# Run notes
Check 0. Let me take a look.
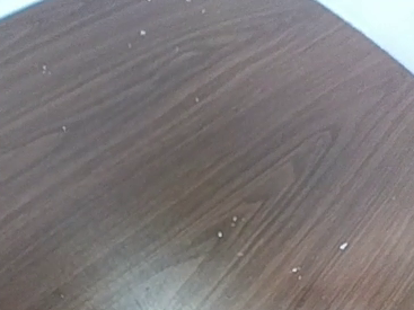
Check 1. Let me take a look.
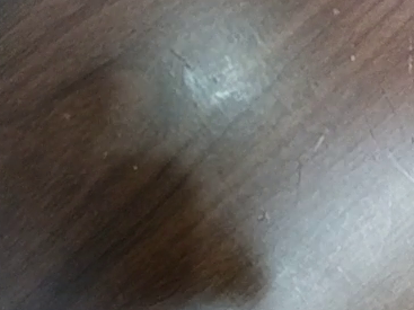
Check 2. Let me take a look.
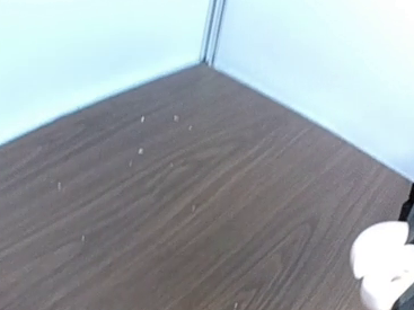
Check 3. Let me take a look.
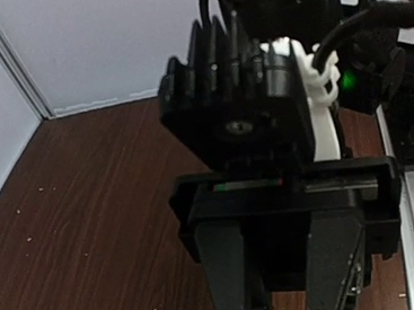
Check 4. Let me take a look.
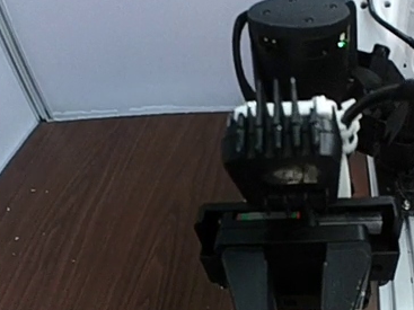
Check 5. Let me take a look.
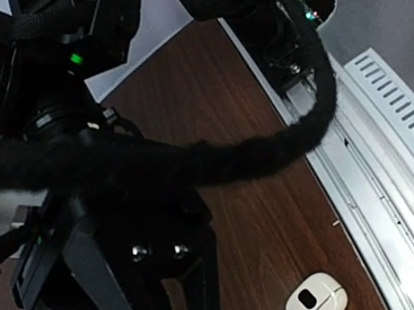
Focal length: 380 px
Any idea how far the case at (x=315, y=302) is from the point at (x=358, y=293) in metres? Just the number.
0.041
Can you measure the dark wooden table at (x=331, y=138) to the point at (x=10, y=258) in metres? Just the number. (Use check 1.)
0.124
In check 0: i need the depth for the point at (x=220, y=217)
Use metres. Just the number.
0.347
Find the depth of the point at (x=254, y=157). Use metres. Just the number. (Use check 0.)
0.394
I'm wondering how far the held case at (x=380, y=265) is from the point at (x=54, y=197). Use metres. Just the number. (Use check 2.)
0.409
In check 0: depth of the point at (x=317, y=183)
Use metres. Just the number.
0.389
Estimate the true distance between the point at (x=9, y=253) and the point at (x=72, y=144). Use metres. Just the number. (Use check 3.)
0.255
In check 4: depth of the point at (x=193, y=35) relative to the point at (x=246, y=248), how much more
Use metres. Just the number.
0.531
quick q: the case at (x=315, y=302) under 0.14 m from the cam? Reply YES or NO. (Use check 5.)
NO.
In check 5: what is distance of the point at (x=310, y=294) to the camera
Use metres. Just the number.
0.298
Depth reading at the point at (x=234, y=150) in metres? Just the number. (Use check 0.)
0.395
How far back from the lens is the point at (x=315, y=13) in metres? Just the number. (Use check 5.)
0.446
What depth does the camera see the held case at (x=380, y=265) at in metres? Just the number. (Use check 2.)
0.203
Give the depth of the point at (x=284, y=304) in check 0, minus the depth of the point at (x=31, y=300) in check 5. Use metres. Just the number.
0.166
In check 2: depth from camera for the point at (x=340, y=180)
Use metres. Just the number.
0.597
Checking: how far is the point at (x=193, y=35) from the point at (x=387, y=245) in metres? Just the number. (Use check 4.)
0.604
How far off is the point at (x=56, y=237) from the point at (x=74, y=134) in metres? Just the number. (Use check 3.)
0.262
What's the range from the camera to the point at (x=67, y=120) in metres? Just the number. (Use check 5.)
0.182
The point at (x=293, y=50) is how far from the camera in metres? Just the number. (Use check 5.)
0.440
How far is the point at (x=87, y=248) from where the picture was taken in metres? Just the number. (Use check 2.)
0.421
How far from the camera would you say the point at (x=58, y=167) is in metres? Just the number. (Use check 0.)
0.348
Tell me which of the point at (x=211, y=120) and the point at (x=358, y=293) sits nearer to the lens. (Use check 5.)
point at (x=358, y=293)
